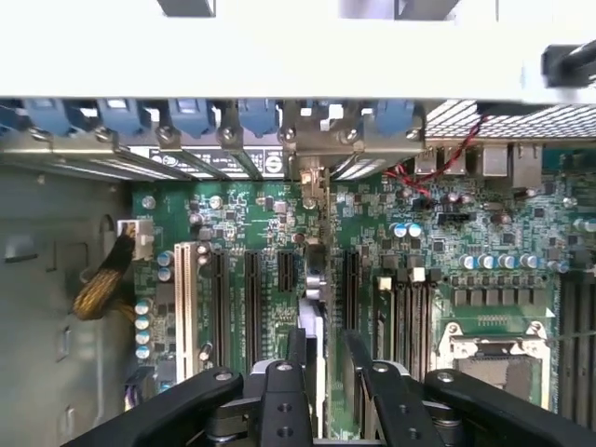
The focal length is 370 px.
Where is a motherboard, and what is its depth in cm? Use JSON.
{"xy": [445, 272], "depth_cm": 23.5}
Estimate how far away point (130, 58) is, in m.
0.076
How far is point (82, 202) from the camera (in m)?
0.187
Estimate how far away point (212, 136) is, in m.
0.121
